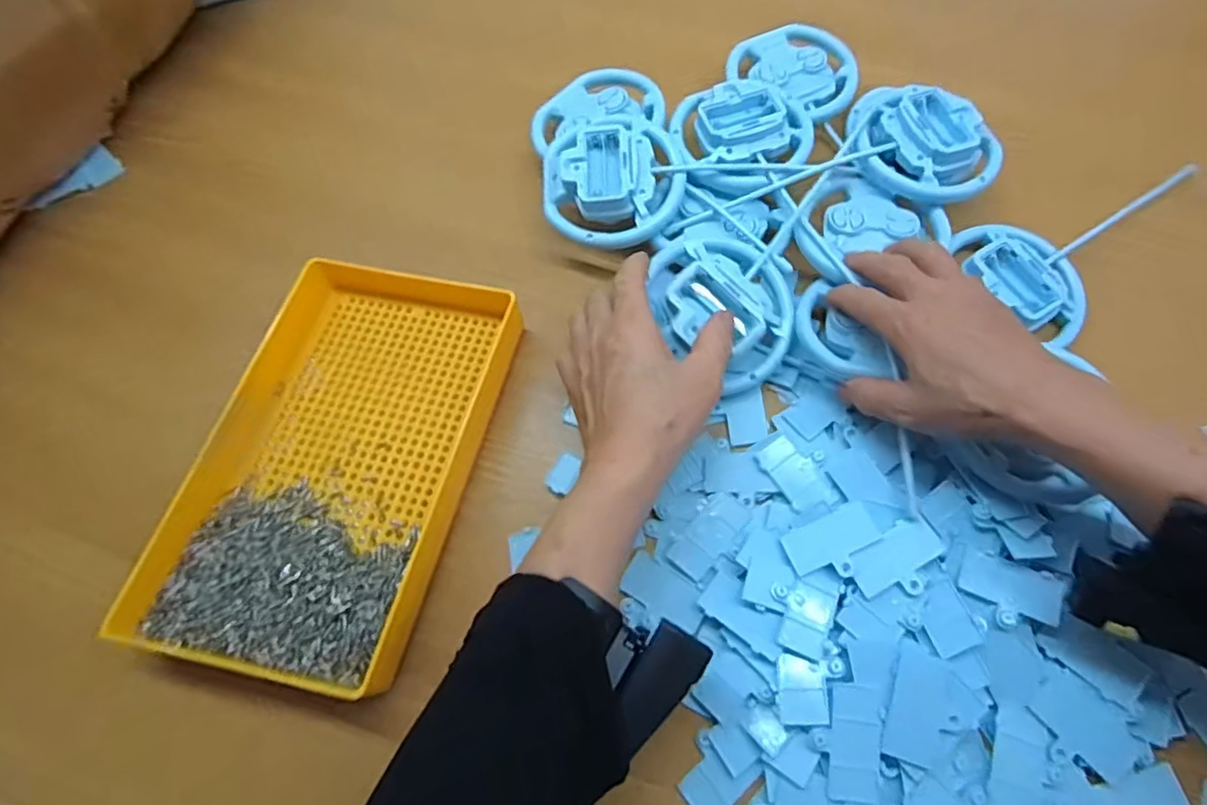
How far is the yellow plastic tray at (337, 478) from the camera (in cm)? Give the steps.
Opposite edges: (392, 271), (239, 674)
Actual size ~ 25.8 cm
Size in pixels = sqrt((392 - 239)**2 + (674 - 271)**2) = 431 px
Focal length ~ 630 px
Depth = focal length * actual size / size in pixels = 630 * 25.8 / 431 = 37.7 cm
